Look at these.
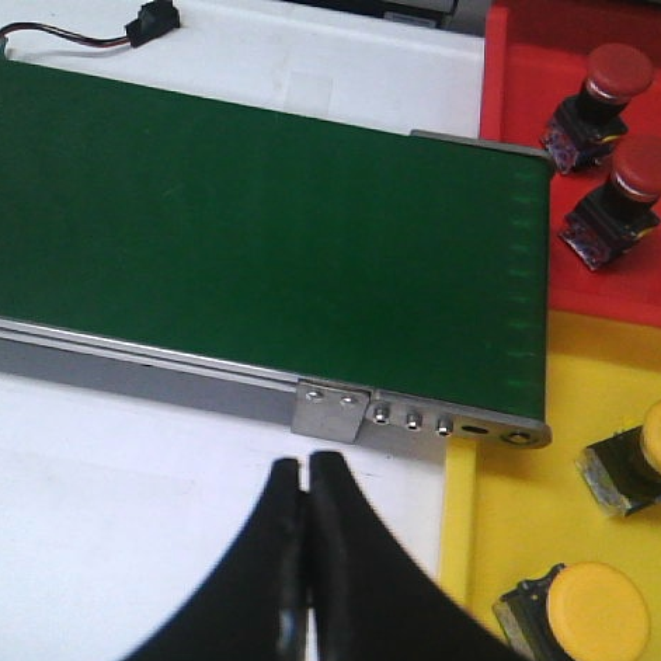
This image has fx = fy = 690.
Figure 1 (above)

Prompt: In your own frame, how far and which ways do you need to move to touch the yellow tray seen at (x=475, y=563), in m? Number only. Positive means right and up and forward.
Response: +0.082, -0.156, +0.172

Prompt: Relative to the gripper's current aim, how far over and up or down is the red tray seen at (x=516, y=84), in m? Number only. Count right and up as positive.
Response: +0.152, +0.056

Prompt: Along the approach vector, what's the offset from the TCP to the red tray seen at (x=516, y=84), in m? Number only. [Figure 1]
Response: 0.416

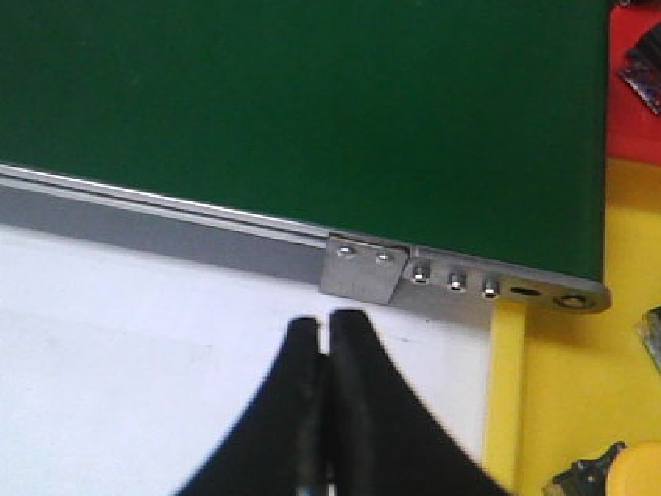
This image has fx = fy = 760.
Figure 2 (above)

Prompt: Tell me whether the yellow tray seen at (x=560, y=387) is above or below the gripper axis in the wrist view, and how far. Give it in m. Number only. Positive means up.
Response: -0.143

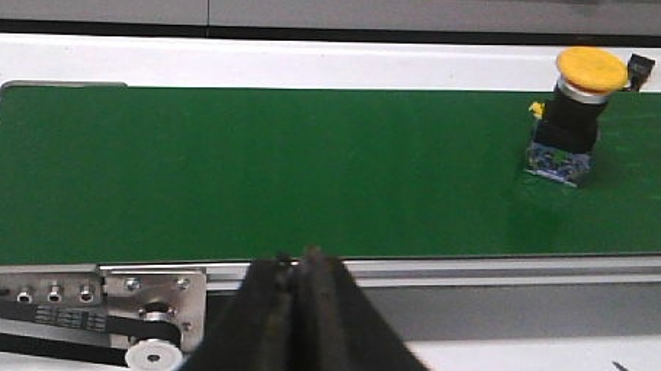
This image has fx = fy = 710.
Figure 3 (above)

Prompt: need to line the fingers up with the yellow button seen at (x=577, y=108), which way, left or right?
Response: right

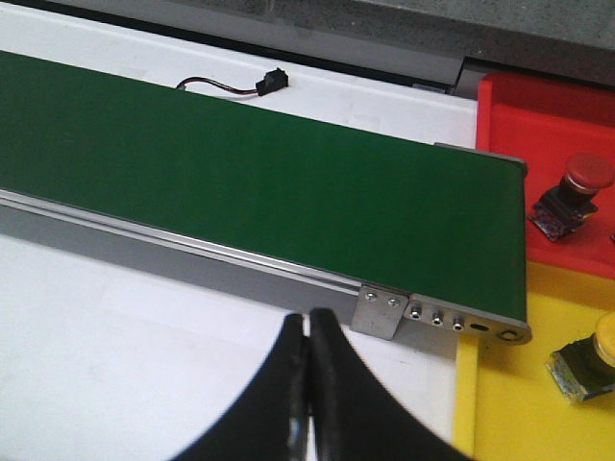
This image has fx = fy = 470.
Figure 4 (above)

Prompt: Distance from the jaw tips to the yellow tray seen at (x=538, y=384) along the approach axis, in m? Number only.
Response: 0.185

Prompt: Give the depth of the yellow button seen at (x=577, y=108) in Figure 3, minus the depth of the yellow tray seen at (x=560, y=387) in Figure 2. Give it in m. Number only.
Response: 0.063

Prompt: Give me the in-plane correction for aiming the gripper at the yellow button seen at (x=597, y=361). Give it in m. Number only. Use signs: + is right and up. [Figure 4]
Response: +0.187, -0.123

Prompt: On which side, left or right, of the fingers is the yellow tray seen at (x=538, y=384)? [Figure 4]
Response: right

